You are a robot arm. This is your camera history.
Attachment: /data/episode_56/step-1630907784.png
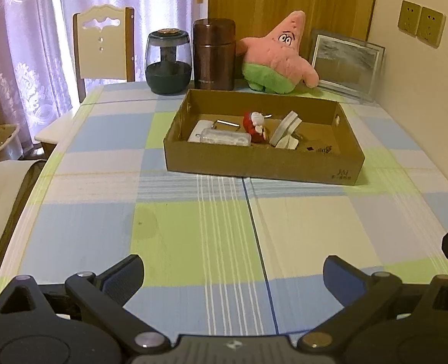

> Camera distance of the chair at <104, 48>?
Around 121.1 cm.
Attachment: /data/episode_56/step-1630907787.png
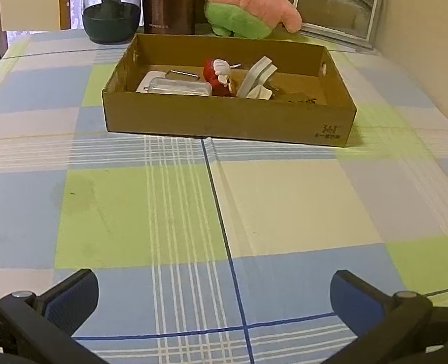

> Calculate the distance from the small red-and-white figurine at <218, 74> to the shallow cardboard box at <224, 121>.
Around 11.4 cm.
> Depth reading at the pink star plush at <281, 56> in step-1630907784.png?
Around 65.6 cm.
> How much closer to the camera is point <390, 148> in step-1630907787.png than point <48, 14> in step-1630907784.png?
67.2 cm.
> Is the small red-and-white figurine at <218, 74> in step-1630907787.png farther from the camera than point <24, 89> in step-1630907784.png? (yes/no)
No.
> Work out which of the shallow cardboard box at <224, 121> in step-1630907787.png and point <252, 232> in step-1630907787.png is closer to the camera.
Point <252, 232> in step-1630907787.png.
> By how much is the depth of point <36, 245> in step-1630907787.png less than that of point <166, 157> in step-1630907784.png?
12.8 cm.
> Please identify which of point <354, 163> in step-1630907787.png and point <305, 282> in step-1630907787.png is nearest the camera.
Point <305, 282> in step-1630907787.png.
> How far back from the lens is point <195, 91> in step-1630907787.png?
Around 48.3 cm.
